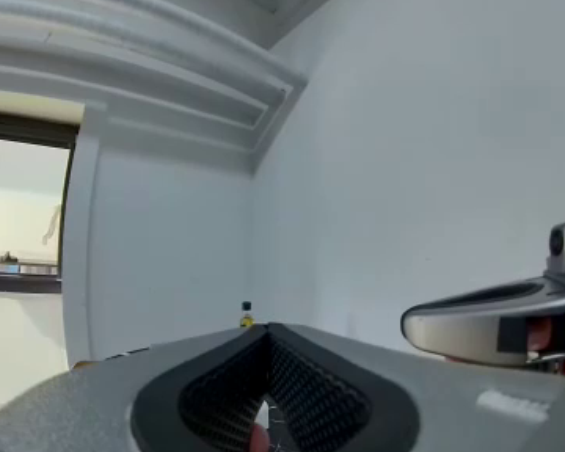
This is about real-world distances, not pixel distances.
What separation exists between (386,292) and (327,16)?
1499mm

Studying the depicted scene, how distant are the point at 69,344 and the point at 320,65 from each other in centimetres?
187.3

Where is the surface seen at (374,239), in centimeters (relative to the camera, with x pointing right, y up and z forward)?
(35.8, -5.4, 89.6)

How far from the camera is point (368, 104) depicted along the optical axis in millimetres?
919

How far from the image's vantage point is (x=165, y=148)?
46.09 inches

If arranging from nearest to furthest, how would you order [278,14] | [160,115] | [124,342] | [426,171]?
[426,171], [124,342], [160,115], [278,14]

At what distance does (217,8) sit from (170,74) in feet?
2.836

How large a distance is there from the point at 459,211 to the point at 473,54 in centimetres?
56.7

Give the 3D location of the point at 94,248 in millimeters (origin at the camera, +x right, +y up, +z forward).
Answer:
(-871, -118, 928)

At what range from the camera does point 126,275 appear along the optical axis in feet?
3.330

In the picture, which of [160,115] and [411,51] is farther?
[160,115]

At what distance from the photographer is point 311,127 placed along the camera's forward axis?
3.818 feet

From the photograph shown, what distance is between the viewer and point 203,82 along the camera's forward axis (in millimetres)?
1187

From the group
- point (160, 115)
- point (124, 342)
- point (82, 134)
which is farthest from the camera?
point (160, 115)

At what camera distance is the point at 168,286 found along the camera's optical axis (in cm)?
114.7

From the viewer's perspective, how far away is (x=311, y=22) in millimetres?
1179

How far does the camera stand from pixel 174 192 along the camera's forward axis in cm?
119.9

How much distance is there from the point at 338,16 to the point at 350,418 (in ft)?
5.213

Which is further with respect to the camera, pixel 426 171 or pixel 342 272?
pixel 342 272

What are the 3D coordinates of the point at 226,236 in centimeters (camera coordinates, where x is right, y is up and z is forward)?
(-33.2, -6.3, 138.9)

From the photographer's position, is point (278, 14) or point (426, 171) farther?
point (278, 14)

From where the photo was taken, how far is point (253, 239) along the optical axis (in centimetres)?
148.8

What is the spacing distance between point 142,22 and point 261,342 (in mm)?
1263
